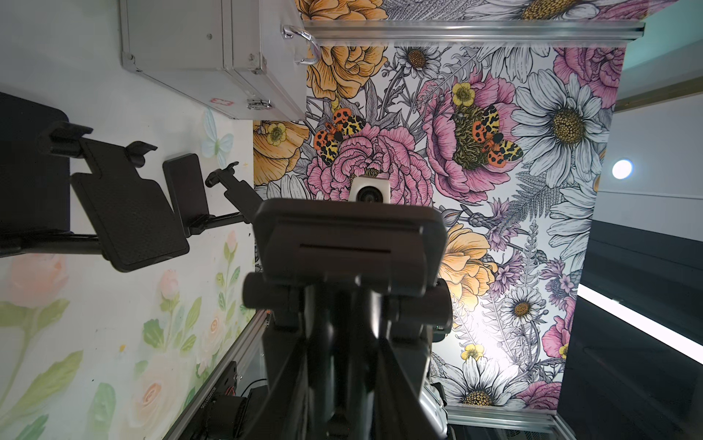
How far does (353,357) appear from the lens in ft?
0.256

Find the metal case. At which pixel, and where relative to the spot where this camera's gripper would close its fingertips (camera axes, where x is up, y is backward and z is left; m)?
(212, 57), offset (0.212, -0.179, 0.146)

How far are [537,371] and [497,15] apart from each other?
38.37 inches

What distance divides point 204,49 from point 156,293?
30.5cm

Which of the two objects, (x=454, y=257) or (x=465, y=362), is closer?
(x=454, y=257)

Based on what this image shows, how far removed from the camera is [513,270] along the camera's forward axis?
0.738 m

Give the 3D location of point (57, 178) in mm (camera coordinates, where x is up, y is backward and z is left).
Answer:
(28, -219, 255)

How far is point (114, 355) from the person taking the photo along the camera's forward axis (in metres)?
0.286

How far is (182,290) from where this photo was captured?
0.397 metres

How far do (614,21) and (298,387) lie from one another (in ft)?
3.196

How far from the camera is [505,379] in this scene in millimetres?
796

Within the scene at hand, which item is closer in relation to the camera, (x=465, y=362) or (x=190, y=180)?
(x=190, y=180)

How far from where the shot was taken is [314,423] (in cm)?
8.4

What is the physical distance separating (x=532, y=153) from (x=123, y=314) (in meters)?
0.918

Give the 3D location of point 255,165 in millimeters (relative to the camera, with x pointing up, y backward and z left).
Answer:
(130, -718, 257)

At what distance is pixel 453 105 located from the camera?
671 mm

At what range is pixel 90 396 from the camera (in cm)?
26.2

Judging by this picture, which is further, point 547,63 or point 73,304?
point 547,63
